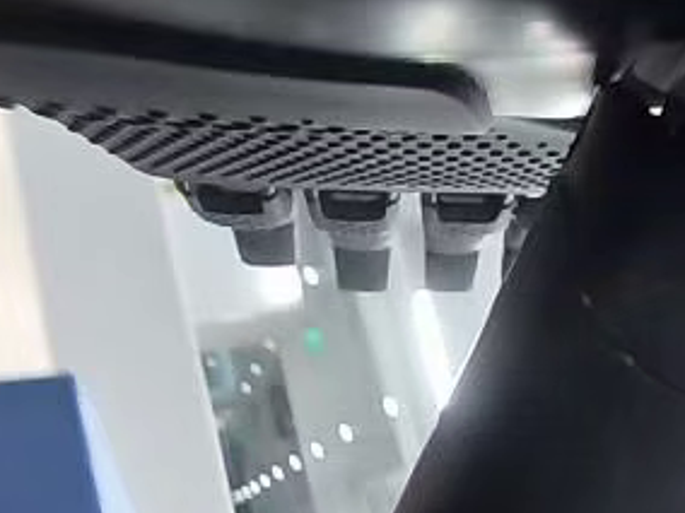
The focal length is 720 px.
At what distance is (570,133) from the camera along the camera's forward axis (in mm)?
70

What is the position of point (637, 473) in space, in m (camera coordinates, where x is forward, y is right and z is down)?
(0.048, 0.021, 0.016)

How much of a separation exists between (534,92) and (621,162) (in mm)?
12

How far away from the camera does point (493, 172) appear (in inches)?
3.25

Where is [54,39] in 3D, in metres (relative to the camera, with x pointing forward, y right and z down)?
(0.058, -0.019, -0.014)

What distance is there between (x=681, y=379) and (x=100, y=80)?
5.0 centimetres

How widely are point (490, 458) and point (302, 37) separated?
0.03m

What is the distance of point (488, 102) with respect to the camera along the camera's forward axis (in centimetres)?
6.3

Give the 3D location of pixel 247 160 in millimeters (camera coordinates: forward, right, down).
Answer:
(90, -11, -10)

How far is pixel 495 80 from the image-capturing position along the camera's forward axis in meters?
0.06

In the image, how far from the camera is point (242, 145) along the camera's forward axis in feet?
0.28

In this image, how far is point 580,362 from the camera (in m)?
0.05

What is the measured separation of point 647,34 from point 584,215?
13 millimetres

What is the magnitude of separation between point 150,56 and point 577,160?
3.2 cm

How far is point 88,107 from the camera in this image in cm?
7.1

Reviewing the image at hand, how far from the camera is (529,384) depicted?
52 mm

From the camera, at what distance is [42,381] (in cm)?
16.3
